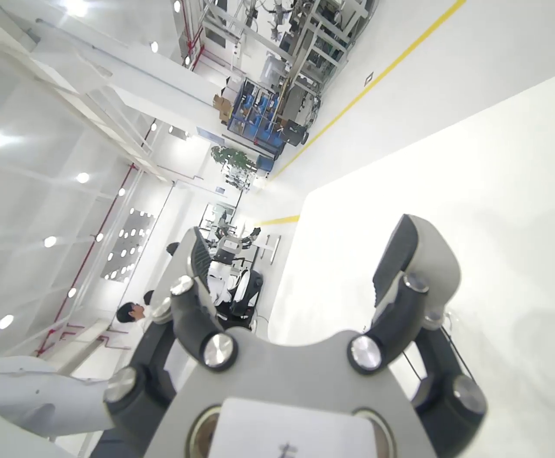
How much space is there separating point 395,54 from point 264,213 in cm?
362.7

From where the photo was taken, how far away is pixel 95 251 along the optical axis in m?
5.746

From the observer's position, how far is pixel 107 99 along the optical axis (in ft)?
15.524

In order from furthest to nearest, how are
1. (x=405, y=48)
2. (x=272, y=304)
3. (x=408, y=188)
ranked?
1. (x=272, y=304)
2. (x=405, y=48)
3. (x=408, y=188)

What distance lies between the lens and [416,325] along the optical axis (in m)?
0.066

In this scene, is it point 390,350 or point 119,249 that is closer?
point 390,350

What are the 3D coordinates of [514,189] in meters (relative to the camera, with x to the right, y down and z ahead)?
(0.268, -0.030, 0.235)

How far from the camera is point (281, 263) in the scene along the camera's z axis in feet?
8.986

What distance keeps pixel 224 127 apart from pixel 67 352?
683.6 centimetres

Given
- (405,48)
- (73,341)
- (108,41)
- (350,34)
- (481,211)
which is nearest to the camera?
(481,211)

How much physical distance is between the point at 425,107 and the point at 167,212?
285.96 inches

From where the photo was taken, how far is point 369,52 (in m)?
2.521

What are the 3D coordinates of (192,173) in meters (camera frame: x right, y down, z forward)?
(-3.434, -1.386, 6.513)

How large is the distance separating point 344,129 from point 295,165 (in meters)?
1.567

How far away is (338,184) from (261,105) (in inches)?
185.38

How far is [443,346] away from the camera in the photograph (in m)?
0.072

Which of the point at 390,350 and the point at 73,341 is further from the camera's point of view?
the point at 73,341

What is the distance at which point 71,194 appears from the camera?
479.5cm

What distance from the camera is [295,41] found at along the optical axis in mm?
3425

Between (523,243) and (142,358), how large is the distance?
339 mm

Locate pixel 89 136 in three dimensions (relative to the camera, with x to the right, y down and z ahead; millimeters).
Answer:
(-5358, -2041, 5072)

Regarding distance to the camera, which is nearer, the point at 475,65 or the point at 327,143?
the point at 475,65

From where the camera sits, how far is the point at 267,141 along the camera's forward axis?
5016 millimetres
